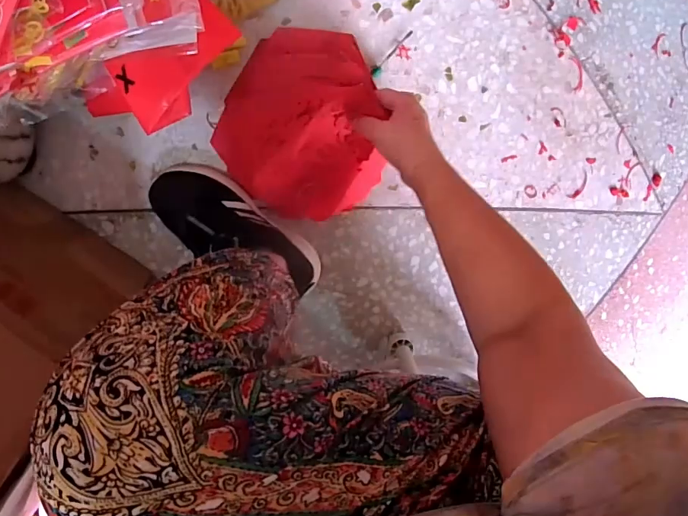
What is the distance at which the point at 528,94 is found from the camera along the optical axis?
0.55 m

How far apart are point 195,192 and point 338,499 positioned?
0.40 m

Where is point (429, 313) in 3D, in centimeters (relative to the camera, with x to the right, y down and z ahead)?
(11.9, 7.7, 64.0)

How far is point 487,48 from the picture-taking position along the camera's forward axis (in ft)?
1.74

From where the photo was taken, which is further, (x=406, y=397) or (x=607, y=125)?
(x=607, y=125)

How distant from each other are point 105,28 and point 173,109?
0.12 metres

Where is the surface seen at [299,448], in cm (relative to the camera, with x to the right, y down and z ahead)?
(-2.0, 9.3, 21.4)

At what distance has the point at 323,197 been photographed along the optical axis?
516mm

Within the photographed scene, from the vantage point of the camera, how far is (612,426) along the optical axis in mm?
156

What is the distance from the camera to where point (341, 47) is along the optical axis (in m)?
0.47

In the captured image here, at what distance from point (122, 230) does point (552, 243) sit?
588 millimetres

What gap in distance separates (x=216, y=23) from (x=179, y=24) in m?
0.04

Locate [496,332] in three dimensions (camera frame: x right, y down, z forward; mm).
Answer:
(110, 53, 323)

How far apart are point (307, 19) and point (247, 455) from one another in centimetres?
48.8

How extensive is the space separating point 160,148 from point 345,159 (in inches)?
9.28

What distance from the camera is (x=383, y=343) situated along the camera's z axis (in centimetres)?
64.2

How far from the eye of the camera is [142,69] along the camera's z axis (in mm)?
399

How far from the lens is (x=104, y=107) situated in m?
0.45

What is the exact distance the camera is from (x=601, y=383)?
22.9 cm
